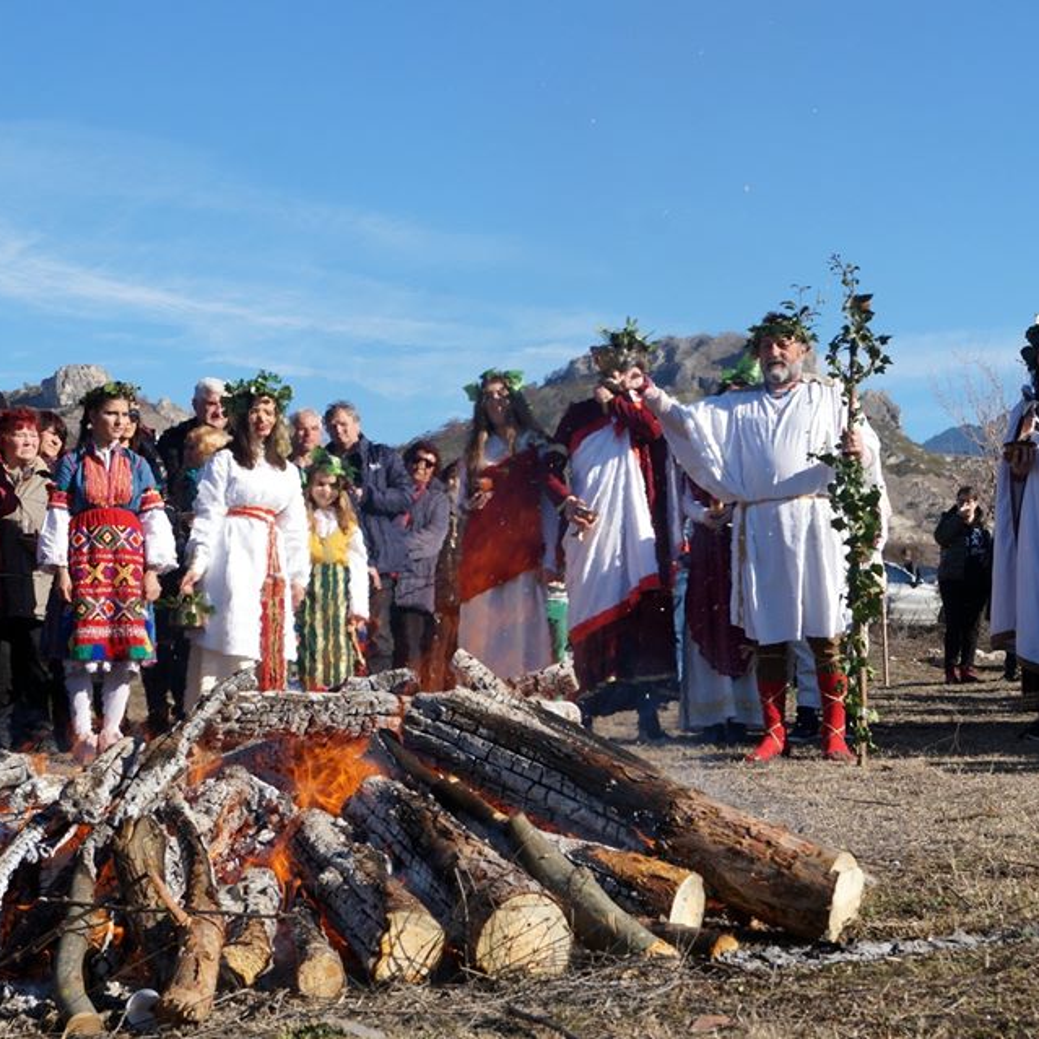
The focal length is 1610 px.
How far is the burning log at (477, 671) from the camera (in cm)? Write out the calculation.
Edge pixels: (452, 655), (512, 695)
Physical size ≈ 24.5 cm
Apparent size = sqrt((512 - 452)^2 + (695 - 655)^2) = 72 px
Depth = focal length * physical size / apparent size = 1610 * 24.5 / 72 = 547.8 cm
